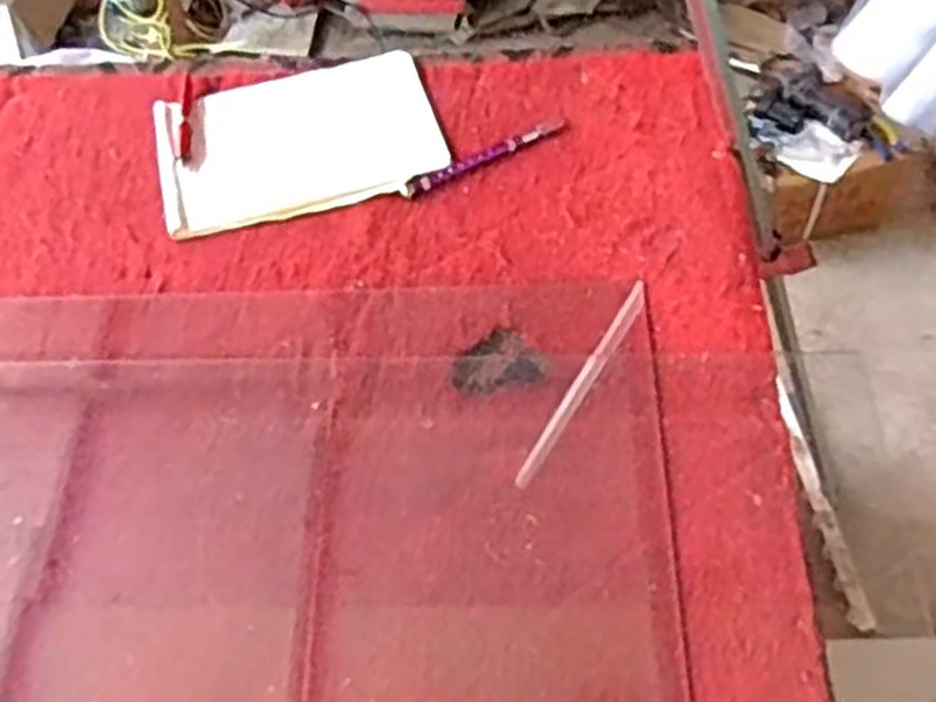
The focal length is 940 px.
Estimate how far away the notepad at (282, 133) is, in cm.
88.8
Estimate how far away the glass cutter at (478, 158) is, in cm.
86.3
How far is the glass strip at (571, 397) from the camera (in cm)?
70.9
